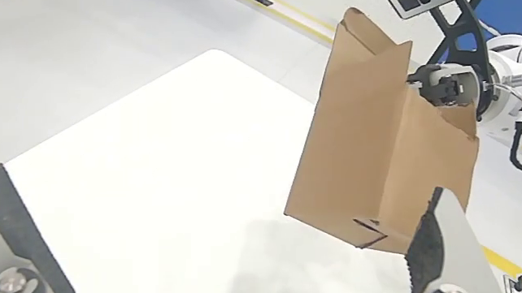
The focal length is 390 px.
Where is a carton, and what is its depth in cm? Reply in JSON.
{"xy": [384, 146], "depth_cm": 21.3}
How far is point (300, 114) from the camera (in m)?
0.741
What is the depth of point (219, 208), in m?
0.483
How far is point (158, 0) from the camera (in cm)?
248.0
